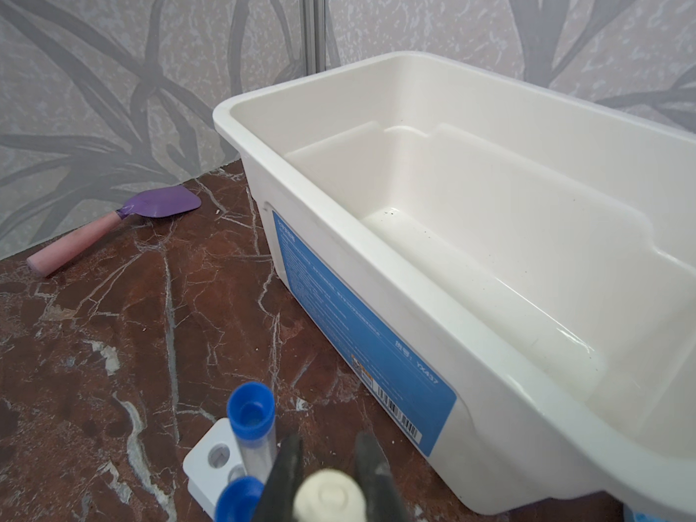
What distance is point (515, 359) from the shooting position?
117 mm

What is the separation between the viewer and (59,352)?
11.78 inches

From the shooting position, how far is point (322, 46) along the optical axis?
0.608 m

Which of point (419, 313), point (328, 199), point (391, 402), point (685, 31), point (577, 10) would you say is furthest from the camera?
point (577, 10)

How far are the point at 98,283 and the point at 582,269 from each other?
483mm

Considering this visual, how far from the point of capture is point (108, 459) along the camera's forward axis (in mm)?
243

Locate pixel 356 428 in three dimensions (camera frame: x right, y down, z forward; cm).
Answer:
(0.6, 12.4, 26.7)

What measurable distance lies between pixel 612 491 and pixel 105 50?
599 mm

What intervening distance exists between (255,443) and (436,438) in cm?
14.1

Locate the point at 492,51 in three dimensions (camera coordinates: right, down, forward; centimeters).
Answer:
(17.8, -24.5, 42.9)

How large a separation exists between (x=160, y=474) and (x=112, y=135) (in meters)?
0.449

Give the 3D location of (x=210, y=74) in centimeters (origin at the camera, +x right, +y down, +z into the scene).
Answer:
(-22.4, -28.4, 52.6)

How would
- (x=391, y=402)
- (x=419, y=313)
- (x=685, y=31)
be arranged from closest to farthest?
(x=419, y=313)
(x=391, y=402)
(x=685, y=31)

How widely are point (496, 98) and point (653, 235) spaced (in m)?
0.155

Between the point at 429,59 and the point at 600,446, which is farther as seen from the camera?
the point at 429,59

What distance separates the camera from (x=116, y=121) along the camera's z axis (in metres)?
0.463

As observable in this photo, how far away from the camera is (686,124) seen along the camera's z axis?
1.126ft

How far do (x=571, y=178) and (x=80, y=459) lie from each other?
0.438 m

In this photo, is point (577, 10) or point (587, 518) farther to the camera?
point (577, 10)

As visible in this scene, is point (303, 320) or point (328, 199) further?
point (303, 320)

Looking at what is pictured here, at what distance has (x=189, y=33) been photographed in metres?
0.477

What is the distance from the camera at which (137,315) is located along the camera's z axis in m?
0.330

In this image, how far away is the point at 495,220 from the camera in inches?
13.60
